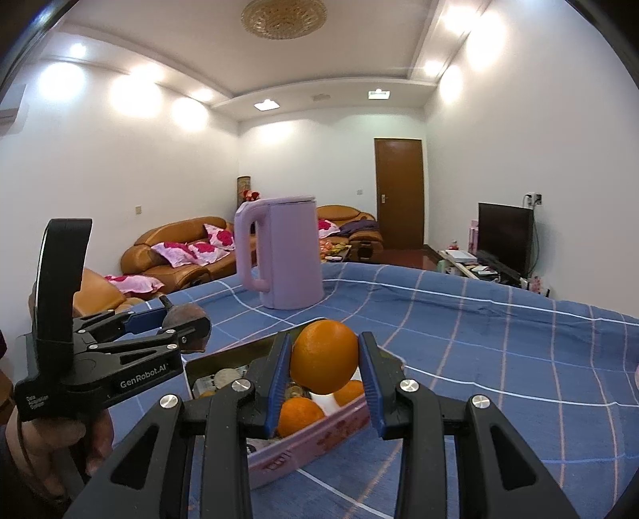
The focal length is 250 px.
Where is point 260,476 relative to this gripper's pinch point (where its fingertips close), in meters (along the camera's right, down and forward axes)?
(-0.048, 0.119, 0.008)

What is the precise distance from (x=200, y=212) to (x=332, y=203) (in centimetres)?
229.0

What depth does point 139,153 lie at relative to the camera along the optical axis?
2029mm

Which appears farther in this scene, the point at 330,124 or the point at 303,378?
the point at 330,124

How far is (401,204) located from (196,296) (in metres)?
4.266

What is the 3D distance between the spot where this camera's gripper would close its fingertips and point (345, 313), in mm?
317

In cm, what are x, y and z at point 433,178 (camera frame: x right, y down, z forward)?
(188.0, -162.8, 362.7)

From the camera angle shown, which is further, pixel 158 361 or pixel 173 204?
pixel 173 204

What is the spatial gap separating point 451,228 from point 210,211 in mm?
3628

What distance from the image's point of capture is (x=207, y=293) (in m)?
0.488

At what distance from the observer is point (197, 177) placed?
3.173 meters

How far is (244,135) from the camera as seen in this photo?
414.9 cm

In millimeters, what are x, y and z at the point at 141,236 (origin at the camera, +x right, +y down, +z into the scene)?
(-2092, -443, 2246)

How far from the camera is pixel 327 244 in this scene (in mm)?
2987

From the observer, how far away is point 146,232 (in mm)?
2325

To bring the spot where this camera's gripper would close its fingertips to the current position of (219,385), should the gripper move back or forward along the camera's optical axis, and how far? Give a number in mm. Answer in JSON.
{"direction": "forward", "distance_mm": 93}

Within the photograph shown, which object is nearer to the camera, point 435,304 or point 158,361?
point 158,361

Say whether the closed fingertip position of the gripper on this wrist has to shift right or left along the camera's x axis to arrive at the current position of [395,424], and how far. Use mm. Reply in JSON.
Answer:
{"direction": "right", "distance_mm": 21}

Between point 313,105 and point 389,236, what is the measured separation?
2.847 m

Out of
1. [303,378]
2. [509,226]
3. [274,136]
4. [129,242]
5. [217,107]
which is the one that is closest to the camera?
[303,378]

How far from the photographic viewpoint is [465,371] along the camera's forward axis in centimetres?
25.8

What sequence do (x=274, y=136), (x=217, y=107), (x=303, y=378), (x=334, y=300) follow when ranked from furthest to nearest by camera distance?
(x=274, y=136), (x=217, y=107), (x=334, y=300), (x=303, y=378)

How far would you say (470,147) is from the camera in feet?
6.728

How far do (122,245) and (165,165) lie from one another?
122.7 centimetres

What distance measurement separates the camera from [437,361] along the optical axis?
0.287m

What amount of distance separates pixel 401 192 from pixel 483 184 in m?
2.262

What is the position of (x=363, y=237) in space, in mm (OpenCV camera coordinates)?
(568, -515, 3360)
